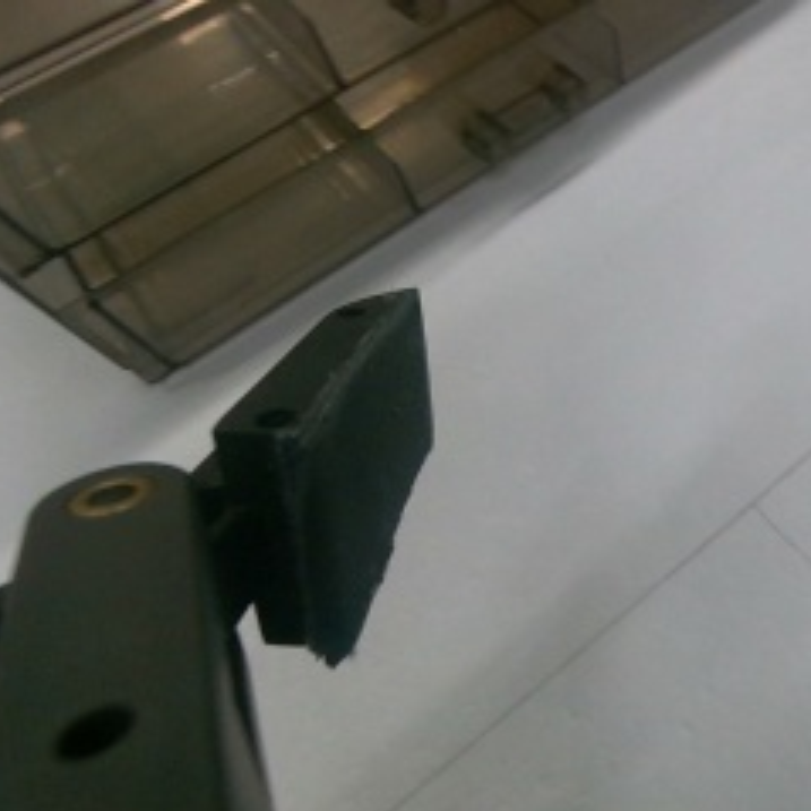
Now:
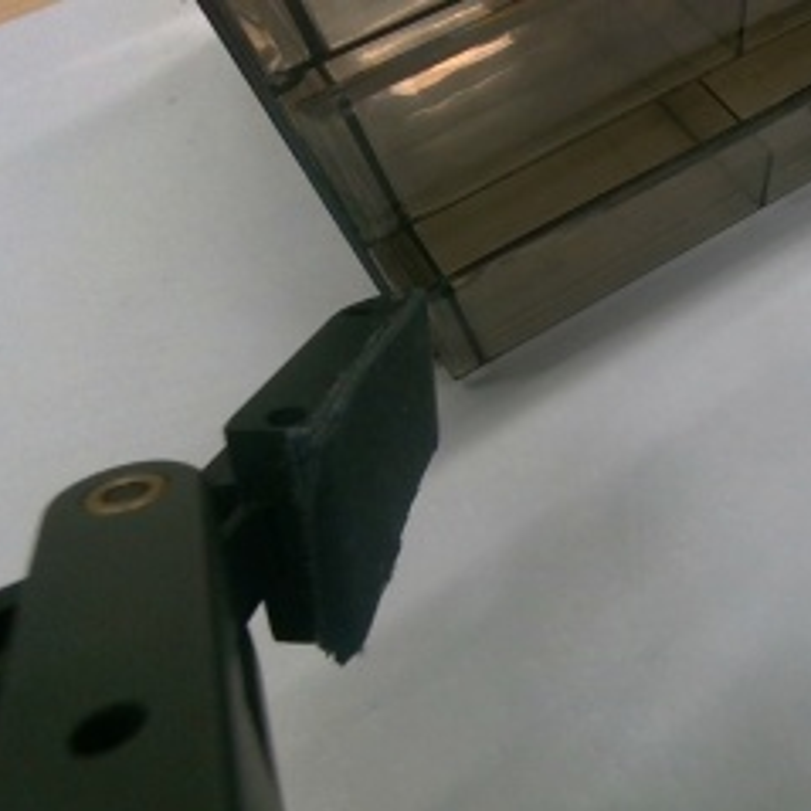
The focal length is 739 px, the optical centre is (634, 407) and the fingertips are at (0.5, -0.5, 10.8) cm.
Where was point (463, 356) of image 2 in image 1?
[149, 363]
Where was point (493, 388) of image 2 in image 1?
[188, 389]
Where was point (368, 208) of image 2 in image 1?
[7, 246]
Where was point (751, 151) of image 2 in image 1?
[382, 167]
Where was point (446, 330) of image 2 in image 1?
[114, 341]
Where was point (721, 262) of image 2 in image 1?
[389, 263]
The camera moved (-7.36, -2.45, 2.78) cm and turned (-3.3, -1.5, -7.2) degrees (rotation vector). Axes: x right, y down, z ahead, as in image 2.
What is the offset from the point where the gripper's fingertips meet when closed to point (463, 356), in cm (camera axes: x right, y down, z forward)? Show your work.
In image 1: (149, 363)
Lens distortion: small
With the camera's turn undone = (149, 363) rotated by (3.3, 1.5, 7.2) degrees = (185, 262)
Shift in x = 185 - 463 = -278 px
Pixels from centre = 185 - 634 = -449 px
Depth = (focal length * move right - pixels from centre * move ahead) / shift = (739 * (-7.36) - (-449) * 2.78) / (-278) = (-5439.04 - (-1248.22)) / (-278) = -4190.82 / (-278) = 15.1 cm
Right of the camera = (x - centre x) * depth / focal length = (463 - 634) * 15.1 / 739 = -3.5 cm
Down from the camera = (y - centre y) * depth / focal length = (356 - 407) * 15.1 / 739 = -1.0 cm
From the fingertips = (right, down, depth) - fingertips = (-3.5, -1.0, 15.1) - (0.5, -0.5, 10.8) = (-4.0, -0.5, 4.3) cm
Would closing now pinch that exact spot? no
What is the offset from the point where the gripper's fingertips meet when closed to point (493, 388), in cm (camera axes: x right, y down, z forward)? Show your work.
In image 1: (188, 389)
Lens distortion: small
With the camera's turn undone = (188, 389) rotated by (3.3, 1.5, 7.2) degrees = (220, 293)
Shift in x = 220 - 493 = -273 px
Pixels from centre = 220 - 634 = -414 px
Depth = (focal length * move right - pixels from centre * move ahead) / shift = (739 * (-7.36) - (-414) * 2.78) / (-273) = (-5439.04 - (-1150.92)) / (-273) = -4288.12 / (-273) = 15.7 cm
Right of the camera = (x - centre x) * depth / focal length = (493 - 634) * 15.7 / 739 = -3.0 cm
Down from the camera = (y - centre y) * depth / focal length = (388 - 407) * 15.7 / 739 = -0.4 cm
From the fingertips = (right, down, depth) - fingertips = (-3.0, -0.4, 15.7) - (0.5, -0.5, 10.8) = (-3.5, 0.1, 4.9) cm
Would closing now pinch that exact spot? no
